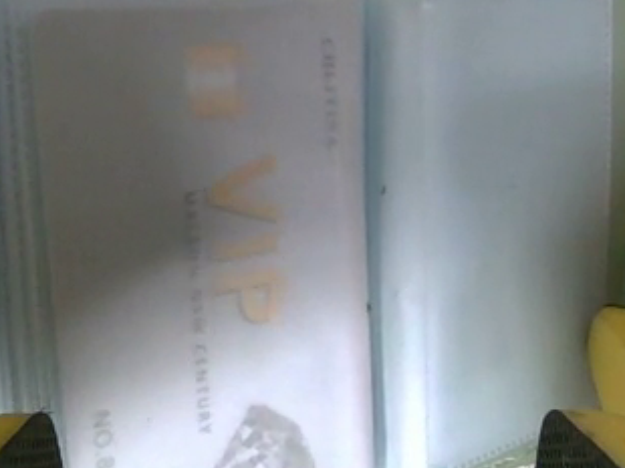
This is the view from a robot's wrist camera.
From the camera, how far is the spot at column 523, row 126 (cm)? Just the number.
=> 15.8
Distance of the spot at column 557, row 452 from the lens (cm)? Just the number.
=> 9.0
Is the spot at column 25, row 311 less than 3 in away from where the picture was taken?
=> No.
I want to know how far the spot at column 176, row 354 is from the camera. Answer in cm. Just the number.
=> 12.5
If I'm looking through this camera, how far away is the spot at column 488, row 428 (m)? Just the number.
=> 0.167
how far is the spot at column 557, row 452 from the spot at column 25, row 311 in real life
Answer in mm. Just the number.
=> 73
